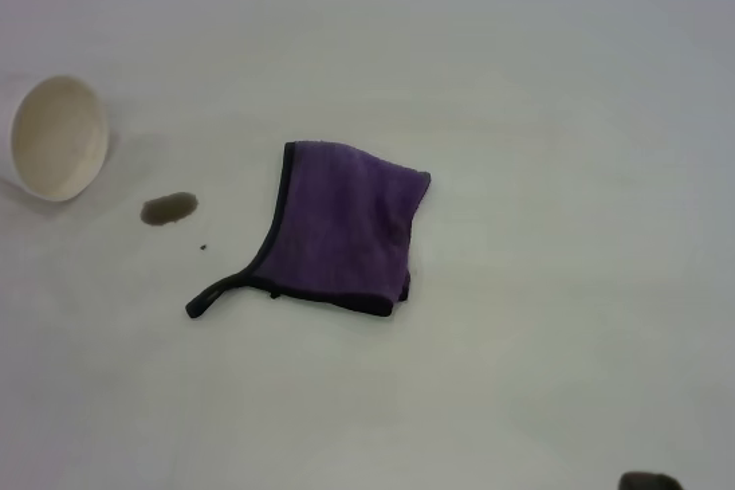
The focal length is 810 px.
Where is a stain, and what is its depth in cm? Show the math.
Pixel: (166, 210)
Opposite edges: (140, 217), (198, 201)
Span in the image = √((198 − 140)² + (217 − 201)²) = 60 px
Real span ≈ 4.3 cm
Distance from the camera = focal length × real span ÷ span in the image = 810 × 4.3 ÷ 60 = 58.0 cm
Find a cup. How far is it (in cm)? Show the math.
Pixel: (55, 137)
Opposite edges: (46, 78), (46, 200)
Span in the image = 200 − 78 = 122 px
Real span ≈ 8.5 cm
Distance from the camera = focal length × real span ÷ span in the image = 810 × 8.5 ÷ 122 = 56.4 cm
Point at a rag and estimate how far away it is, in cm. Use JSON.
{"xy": [345, 234], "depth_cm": 56.4}
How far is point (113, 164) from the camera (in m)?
0.62
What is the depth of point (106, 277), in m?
0.57
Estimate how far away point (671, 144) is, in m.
0.60
